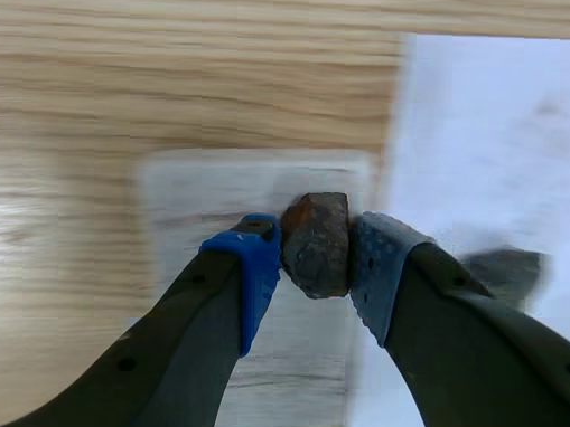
> For my lab report, what is the width of the rusty dark mineral at (314, 225) in metres? Just the number.
0.019
